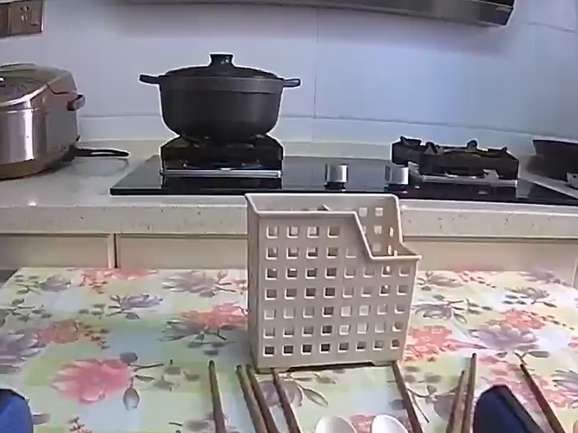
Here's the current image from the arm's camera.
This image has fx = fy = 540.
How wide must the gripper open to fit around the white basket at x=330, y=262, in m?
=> I'd put it at 0.148 metres.
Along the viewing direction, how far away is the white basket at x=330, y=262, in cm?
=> It's about 44.8 centimetres away.
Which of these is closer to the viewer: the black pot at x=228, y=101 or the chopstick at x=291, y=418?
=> The chopstick is nearer.
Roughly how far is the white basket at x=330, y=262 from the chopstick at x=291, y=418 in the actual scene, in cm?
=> Looks like 13.4 centimetres.
